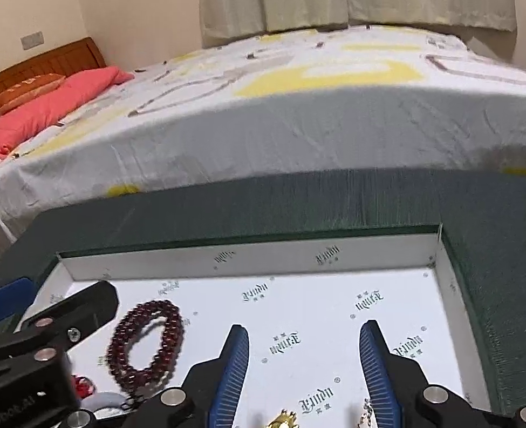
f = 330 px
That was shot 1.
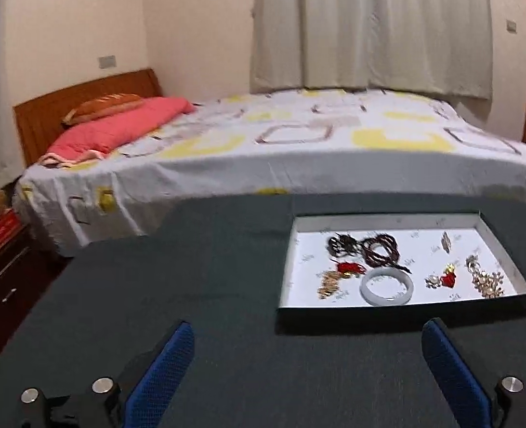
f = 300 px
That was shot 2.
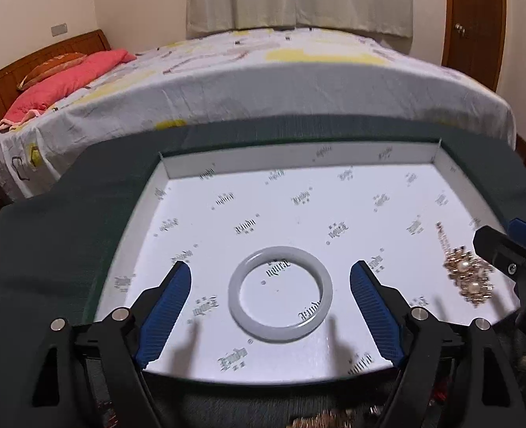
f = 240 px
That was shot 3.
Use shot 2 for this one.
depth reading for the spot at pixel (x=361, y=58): 165 cm
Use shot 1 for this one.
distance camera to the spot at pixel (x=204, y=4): 156 cm
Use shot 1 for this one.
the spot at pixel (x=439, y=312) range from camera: 17 cm
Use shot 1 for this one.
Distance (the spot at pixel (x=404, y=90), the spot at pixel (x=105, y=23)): 219 cm
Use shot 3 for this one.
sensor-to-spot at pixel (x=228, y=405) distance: 11 cm
